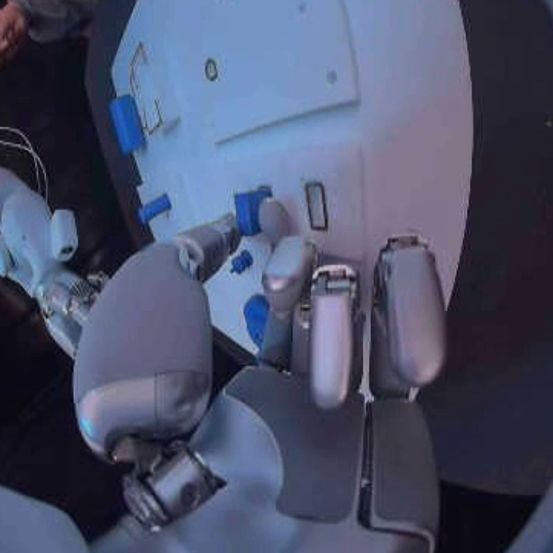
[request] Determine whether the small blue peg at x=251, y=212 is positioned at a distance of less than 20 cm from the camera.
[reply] yes
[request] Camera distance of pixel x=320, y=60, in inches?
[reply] about 2.8 in
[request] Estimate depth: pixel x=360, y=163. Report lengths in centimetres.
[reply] about 8.8 cm
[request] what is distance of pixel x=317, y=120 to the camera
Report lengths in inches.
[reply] about 3.5 in
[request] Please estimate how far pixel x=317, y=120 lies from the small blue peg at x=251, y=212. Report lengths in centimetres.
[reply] about 5.6 cm
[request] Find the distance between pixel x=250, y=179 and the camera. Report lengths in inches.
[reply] about 5.2 in
